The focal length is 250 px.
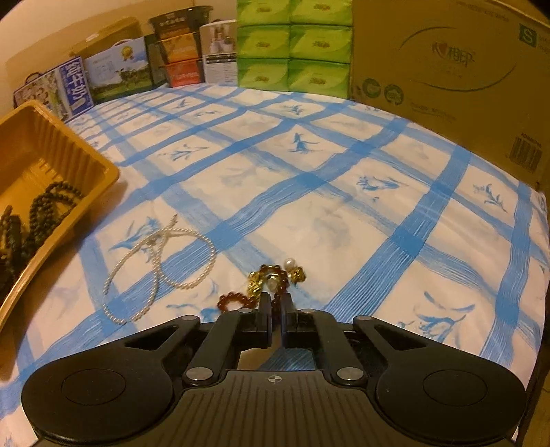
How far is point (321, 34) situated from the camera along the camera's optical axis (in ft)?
1.275

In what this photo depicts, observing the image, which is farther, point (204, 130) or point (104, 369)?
point (204, 130)

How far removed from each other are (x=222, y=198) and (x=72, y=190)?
22.1 centimetres

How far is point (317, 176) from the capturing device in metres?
0.269

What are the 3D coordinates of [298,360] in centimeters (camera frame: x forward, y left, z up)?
(14.2, -1.4, -7.5)

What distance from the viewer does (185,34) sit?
1.765 feet

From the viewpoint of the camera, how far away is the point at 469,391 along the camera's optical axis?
39mm

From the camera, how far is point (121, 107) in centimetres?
57.9

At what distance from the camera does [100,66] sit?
23.18 inches

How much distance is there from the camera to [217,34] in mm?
489

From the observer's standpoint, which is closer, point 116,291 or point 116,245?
point 116,291

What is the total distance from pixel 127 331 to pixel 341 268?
0.167 m

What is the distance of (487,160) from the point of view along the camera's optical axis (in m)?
0.299

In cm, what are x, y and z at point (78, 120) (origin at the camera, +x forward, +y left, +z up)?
(57.8, 63.1, 37.5)

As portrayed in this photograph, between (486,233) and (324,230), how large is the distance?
17.9cm

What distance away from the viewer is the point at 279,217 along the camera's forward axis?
0.226m

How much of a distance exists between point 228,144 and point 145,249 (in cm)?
19.1

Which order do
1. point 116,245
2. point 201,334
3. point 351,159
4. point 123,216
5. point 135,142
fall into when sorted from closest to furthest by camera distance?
1. point 201,334
2. point 116,245
3. point 123,216
4. point 351,159
5. point 135,142

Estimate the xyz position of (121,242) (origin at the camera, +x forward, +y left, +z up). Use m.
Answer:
(0.213, 0.147, -0.005)

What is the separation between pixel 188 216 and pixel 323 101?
375 millimetres

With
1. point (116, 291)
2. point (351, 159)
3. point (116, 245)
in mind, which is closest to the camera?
point (116, 291)

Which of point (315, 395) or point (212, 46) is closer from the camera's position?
point (315, 395)

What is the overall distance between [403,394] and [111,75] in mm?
1027
